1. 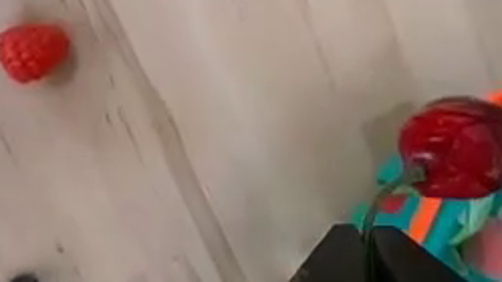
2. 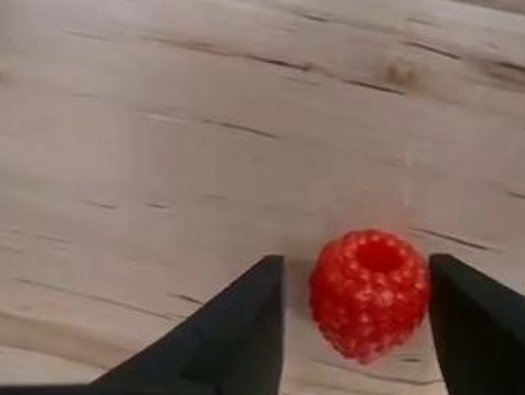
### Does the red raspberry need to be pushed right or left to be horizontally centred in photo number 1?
Right

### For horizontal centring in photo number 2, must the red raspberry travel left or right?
Left

